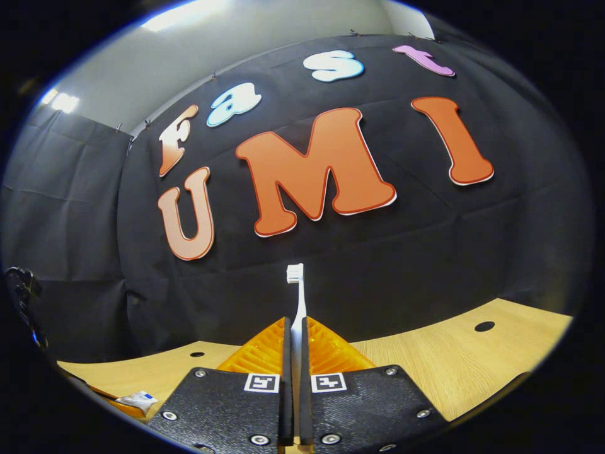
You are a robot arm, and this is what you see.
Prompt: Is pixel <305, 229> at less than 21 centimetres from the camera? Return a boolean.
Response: False

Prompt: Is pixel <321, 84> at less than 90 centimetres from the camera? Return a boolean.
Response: True

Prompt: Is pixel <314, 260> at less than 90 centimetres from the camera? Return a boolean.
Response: True

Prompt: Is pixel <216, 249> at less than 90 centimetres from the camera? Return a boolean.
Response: True

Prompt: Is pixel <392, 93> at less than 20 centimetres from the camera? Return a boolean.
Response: False

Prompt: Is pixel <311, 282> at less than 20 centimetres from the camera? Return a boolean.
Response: False

